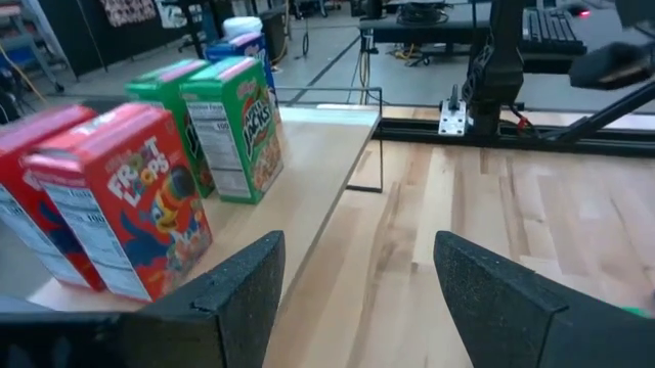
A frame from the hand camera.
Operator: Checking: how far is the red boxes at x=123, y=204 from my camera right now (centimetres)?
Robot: That's 19 centimetres.
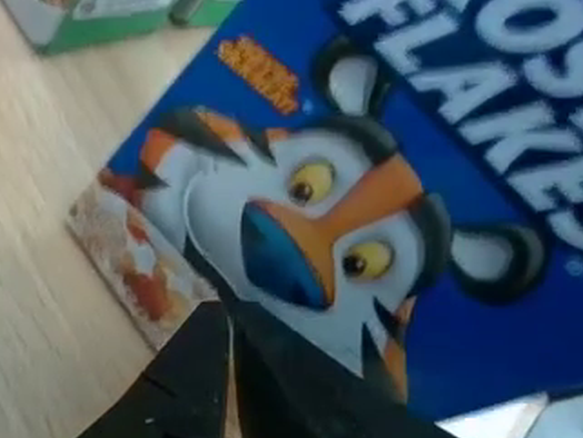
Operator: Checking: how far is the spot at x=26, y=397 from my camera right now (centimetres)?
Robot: That's 11 centimetres.
